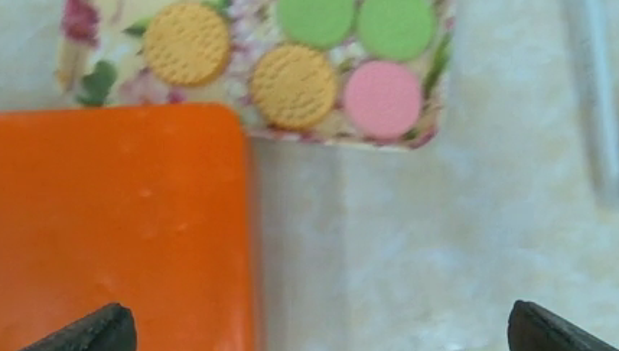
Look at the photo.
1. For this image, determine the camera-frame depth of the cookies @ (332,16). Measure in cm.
roughly 36.2cm
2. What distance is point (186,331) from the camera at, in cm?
roughly 26.3cm
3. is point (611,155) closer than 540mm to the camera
yes
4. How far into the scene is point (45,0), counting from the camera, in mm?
roughly 375mm
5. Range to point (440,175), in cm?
roughly 35.6cm
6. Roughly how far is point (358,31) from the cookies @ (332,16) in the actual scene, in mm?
roughly 17mm
